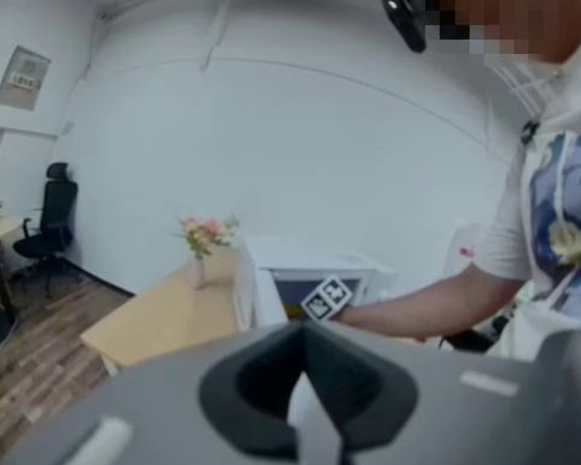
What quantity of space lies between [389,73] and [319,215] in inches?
51.30

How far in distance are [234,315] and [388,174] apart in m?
1.288

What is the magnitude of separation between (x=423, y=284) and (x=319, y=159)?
1.363 m

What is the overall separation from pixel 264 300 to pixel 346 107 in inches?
53.74

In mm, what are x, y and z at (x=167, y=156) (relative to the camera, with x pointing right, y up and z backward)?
(-915, 559, -1141)

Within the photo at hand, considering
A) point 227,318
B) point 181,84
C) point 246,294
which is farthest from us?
point 181,84

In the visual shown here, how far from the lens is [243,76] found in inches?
41.32

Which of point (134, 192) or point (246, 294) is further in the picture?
point (134, 192)

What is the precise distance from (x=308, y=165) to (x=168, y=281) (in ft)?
3.360

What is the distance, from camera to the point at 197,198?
1.193 metres

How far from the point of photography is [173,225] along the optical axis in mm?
1228

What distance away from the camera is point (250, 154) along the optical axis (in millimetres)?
1144

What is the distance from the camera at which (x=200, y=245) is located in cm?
55.1

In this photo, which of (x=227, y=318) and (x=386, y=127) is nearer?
(x=227, y=318)

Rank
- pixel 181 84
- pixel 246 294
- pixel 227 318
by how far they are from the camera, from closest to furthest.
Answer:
pixel 246 294 < pixel 227 318 < pixel 181 84

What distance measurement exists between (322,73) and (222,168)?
1004mm

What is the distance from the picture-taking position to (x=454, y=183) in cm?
117.9

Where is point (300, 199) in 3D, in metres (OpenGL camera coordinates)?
(0.063, 0.221, -1.193)

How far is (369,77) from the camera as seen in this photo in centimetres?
105.0

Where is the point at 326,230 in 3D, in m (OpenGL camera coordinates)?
(0.248, 0.012, -1.229)

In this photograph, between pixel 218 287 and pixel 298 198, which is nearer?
pixel 218 287

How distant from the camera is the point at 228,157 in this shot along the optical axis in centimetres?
114.8

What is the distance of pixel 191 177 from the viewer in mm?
1169
